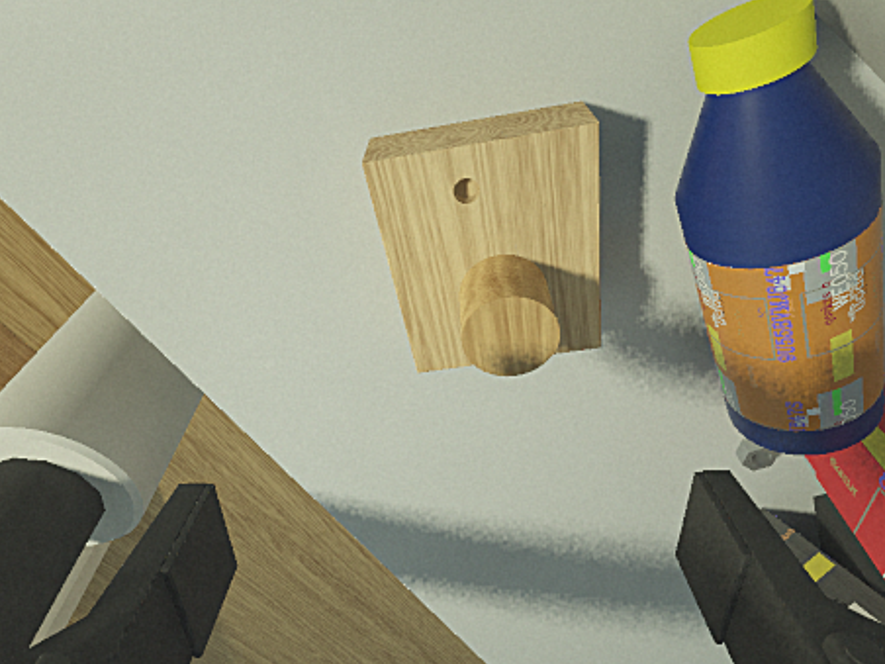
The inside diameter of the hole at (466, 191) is 0.9 cm.
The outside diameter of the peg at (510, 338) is 3.2 cm.
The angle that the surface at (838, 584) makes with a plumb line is 0 deg.
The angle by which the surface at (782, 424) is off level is 35 deg.
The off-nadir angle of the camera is 36 deg.
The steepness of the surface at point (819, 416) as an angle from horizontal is 10 deg.
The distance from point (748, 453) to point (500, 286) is 18.6 cm.
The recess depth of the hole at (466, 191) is 0.5 cm.
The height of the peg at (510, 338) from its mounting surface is 2.8 cm.
